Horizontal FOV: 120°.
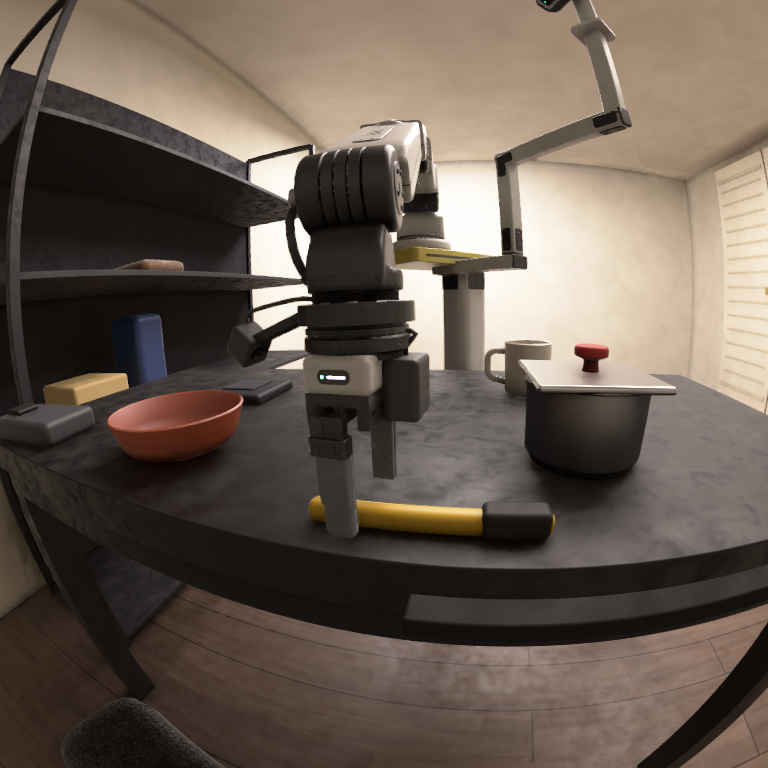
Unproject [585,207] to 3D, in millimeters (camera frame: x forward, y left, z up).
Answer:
(3622, -2442, 2139)

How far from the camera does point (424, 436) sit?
1.416ft

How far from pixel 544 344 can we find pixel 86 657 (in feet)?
4.794

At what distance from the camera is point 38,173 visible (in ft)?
2.223

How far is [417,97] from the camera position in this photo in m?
2.395

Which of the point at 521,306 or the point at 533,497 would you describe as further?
the point at 521,306

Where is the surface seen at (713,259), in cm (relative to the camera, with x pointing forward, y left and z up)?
(292.5, -391.5, 147.9)

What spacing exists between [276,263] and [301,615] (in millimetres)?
2839

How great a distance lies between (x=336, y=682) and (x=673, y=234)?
17.620 feet

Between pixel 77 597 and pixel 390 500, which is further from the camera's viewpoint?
pixel 77 597

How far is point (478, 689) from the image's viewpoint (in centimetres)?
67.7

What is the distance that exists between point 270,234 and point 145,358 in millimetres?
1867

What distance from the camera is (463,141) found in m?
3.279

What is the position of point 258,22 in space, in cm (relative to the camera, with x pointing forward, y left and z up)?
(129.5, 73.0, 210.3)

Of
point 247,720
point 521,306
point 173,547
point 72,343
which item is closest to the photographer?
point 173,547

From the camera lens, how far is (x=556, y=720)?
535 millimetres

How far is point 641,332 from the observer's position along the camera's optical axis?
148.96 inches

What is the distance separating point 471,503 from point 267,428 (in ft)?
0.993

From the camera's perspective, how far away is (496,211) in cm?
390.2

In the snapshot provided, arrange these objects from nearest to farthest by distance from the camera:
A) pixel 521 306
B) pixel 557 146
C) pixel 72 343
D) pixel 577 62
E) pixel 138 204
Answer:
pixel 557 146 < pixel 72 343 < pixel 138 204 < pixel 577 62 < pixel 521 306

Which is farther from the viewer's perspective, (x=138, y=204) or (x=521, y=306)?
(x=521, y=306)

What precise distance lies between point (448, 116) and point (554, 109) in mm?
984

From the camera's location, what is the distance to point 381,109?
2606 millimetres
